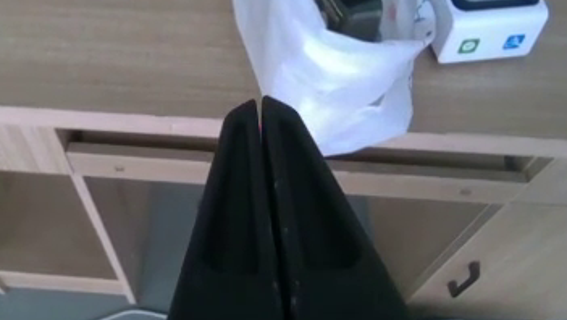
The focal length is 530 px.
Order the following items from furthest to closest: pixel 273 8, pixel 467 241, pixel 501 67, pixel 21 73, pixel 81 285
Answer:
pixel 81 285 > pixel 467 241 > pixel 501 67 > pixel 21 73 > pixel 273 8

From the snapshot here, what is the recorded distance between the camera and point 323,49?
36.8cm

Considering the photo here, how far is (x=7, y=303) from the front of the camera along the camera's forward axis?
1027 mm

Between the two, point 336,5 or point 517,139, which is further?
point 517,139

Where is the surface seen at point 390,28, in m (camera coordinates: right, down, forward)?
(0.086, -0.109, 0.449)

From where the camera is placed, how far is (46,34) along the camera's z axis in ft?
1.63

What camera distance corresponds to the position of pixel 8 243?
0.97 m

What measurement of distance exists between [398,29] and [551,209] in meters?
0.34

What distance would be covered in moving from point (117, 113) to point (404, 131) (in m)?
0.25

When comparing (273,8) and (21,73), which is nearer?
(273,8)

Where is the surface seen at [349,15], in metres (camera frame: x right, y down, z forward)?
(0.051, -0.116, 0.432)

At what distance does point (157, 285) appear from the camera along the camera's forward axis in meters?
1.09

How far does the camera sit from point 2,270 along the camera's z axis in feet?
3.10

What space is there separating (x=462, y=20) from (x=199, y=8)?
0.25 metres

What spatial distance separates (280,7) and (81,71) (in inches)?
8.34

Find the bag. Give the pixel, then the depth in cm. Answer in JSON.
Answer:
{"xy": [312, 18], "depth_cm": 36.7}

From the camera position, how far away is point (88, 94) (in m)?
0.47

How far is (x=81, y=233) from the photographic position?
3.292ft
